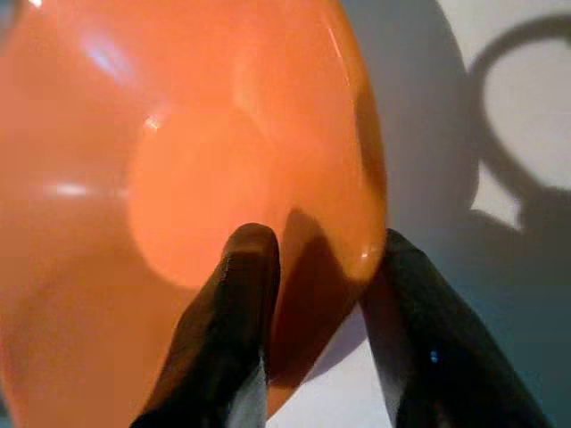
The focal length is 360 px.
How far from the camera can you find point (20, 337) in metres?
0.159

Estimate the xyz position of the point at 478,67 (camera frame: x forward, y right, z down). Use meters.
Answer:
(0.099, 0.053, -0.040)

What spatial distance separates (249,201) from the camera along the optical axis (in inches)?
5.48

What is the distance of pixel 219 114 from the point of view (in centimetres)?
15.1

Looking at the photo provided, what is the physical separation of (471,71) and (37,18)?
190mm

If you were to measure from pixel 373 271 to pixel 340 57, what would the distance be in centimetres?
4.2

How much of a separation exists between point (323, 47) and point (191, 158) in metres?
0.101

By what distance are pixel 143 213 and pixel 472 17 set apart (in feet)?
0.523

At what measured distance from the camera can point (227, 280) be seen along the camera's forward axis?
0.229 feet

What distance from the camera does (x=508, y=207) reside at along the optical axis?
0.316ft

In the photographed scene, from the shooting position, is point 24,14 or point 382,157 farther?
point 24,14

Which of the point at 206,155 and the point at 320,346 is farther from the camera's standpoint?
the point at 206,155

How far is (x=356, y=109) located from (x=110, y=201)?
0.522 feet

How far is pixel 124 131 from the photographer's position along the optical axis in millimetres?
181

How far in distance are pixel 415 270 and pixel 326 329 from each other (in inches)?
0.85

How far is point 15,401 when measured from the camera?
0.144 metres

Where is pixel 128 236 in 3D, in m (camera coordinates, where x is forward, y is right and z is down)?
(0.186, -0.081, 0.014)

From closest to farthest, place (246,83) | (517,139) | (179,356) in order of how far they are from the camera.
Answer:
(179,356), (517,139), (246,83)

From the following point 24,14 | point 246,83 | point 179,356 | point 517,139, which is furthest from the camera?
point 24,14

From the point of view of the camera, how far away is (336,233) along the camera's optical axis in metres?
0.080

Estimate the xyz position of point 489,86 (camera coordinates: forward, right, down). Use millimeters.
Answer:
(98, 56, -34)

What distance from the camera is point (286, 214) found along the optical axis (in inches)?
4.50

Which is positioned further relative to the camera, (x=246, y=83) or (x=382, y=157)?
(x=246, y=83)
